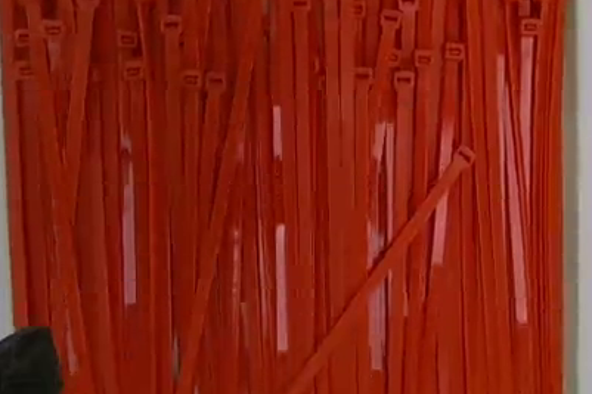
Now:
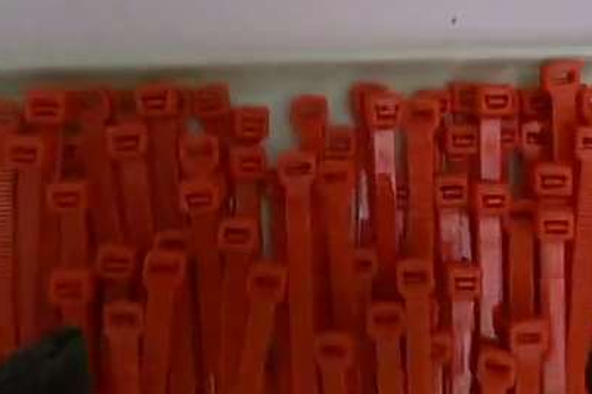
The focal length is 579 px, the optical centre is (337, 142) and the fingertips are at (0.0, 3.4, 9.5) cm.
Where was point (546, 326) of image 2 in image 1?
out of view
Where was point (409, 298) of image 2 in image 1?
out of view
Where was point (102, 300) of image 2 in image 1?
out of view
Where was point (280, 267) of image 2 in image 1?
out of view
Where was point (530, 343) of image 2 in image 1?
[409, 3]
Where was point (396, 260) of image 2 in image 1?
out of view
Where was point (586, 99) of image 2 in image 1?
out of view
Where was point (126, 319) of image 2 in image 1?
out of view
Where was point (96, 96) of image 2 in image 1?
out of view
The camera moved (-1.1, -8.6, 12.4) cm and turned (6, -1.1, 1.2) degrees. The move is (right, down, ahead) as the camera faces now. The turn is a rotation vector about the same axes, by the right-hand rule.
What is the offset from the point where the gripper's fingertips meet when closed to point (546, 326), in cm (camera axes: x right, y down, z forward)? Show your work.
Same point in image 1: out of view, so can't triangulate
Estimated depth ≈ 14.3 cm
Right of the camera = (x - centre x) × depth / focal length = (546 - 337) × 14.3 / 579 = 5.2 cm
Down from the camera = (y - centre y) × depth / focal length = (326 - 142) × 14.3 / 579 = 4.5 cm
Offset = (right, down, depth) - fingertips = (5.2, 4.5, 14.3) - (0.0, 3.4, 9.5) = (5.2, 1.1, 4.8) cm
Is that point where the fingertips would close? no
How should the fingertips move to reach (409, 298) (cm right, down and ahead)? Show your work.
Same point in image 1: out of view, so can't triangulate
Estimated depth ≈ 14.3 cm
Right of the camera = (x - centre x) × depth / focal length = (409 - 337) × 14.3 / 579 = 1.8 cm
Down from the camera = (y - centre y) × depth / focal length = (298 - 142) × 14.3 / 579 = 3.9 cm
Offset = (right, down, depth) - fingertips = (1.8, 3.9, 14.3) - (0.0, 3.4, 9.5) = (1.8, 0.5, 4.8) cm
Is that point where the fingertips would close? no
